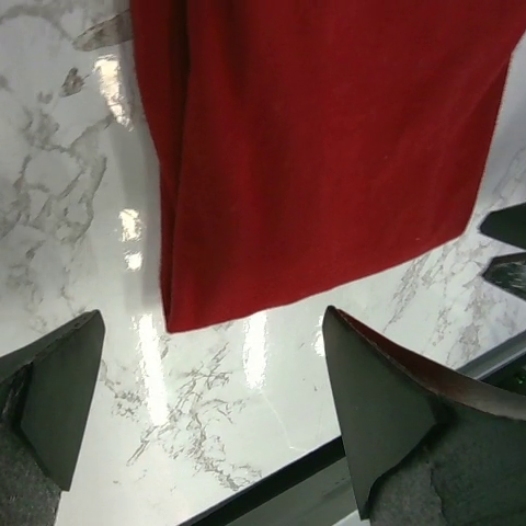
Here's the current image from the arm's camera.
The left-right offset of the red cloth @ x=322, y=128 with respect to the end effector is 41 millimetres right.
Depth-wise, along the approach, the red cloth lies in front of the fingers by 59 millimetres.
